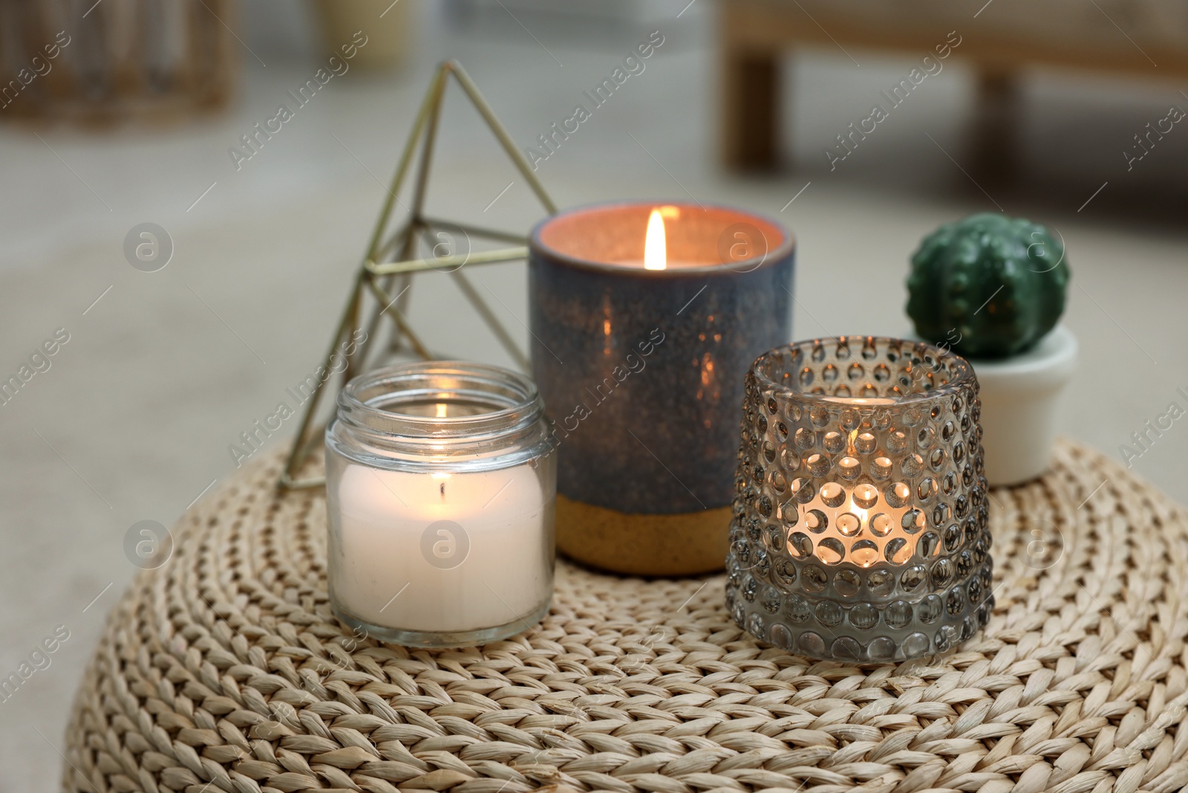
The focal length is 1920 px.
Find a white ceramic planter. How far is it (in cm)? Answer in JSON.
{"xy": [1023, 406], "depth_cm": 66.7}
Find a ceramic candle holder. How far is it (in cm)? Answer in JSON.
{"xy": [650, 374], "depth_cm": 59.8}
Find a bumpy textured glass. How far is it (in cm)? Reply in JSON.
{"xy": [861, 501], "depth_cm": 54.9}
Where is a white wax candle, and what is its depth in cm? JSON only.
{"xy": [442, 554], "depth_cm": 55.8}
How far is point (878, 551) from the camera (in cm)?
54.8
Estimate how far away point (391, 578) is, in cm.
56.2
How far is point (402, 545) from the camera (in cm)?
55.8
